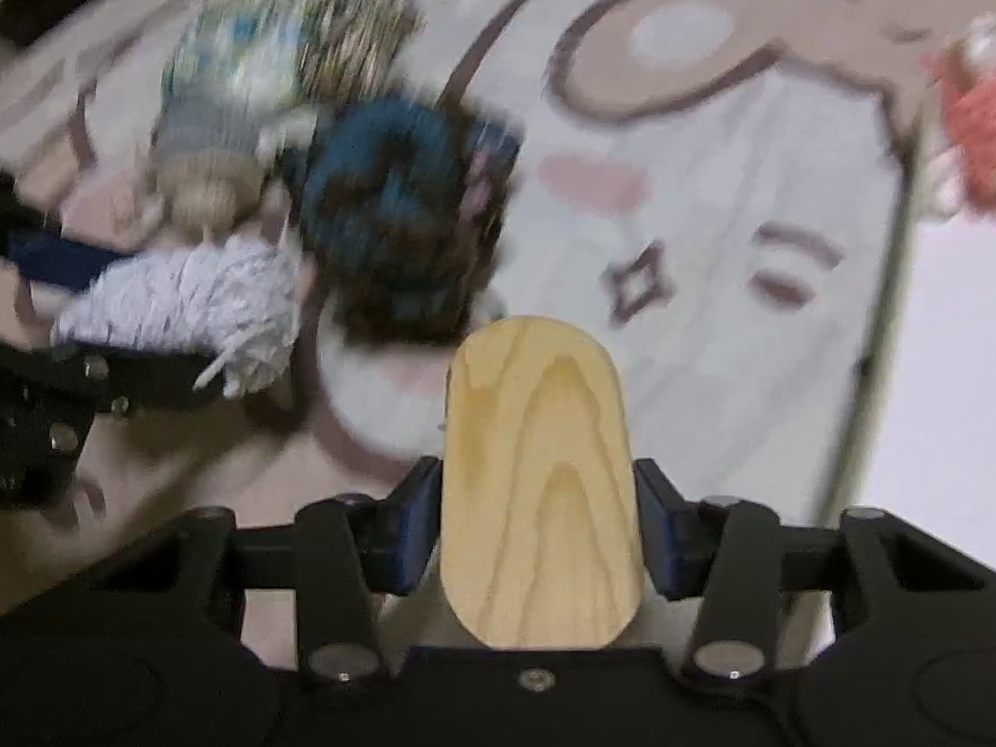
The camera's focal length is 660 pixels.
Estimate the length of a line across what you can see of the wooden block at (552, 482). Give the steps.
Physical size ≈ 3.4 cm
Edge pixels: (444, 482), (632, 482)
Size in pixels = 632 - 444 = 188 px
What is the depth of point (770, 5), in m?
0.324
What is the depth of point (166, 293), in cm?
15.3
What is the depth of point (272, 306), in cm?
16.7
